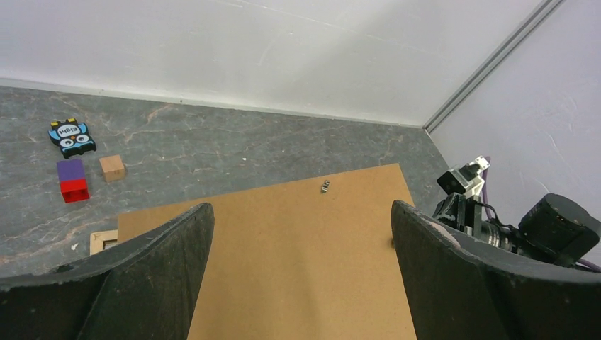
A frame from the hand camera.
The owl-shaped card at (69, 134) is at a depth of 515 millimeters.
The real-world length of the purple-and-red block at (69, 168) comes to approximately 65 millimeters.
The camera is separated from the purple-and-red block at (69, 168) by 469 millimeters.
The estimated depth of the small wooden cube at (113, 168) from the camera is 499 millimeters.
